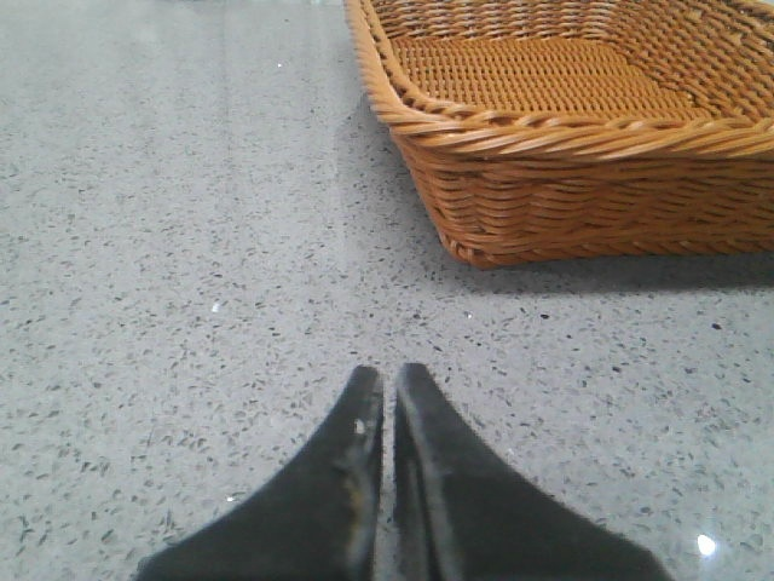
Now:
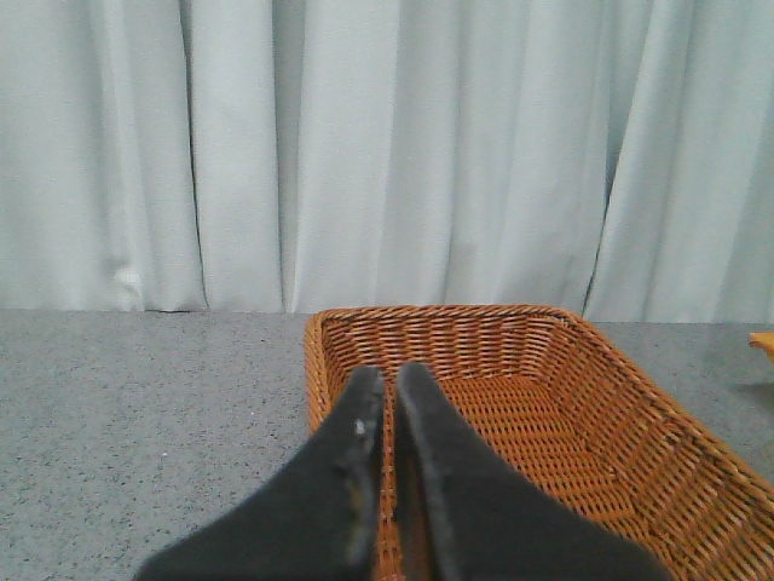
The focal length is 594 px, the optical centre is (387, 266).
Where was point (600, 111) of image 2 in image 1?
out of view
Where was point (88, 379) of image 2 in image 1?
[100, 42]
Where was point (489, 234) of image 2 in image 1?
out of view
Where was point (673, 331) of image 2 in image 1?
hidden
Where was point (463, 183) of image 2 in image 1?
out of view
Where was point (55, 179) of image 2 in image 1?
out of view
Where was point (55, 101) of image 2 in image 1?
out of view
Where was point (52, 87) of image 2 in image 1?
out of view
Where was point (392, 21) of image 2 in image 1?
out of view
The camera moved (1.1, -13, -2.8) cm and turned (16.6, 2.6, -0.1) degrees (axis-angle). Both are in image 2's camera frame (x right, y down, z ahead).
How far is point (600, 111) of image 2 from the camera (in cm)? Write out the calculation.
In image 1: out of view, so can't triangulate
Estimated depth ≈ 61.3 cm
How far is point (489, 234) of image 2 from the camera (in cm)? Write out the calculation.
In image 1: out of view, so can't triangulate
Estimated depth ≈ 66.9 cm
